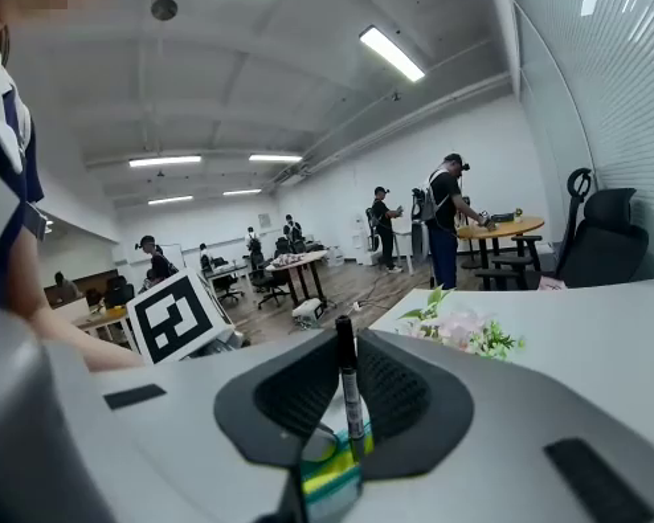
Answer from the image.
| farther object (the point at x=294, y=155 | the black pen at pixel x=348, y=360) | the point at x=294, y=155 |
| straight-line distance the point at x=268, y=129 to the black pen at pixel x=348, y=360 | 477cm |
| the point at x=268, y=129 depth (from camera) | 370cm |
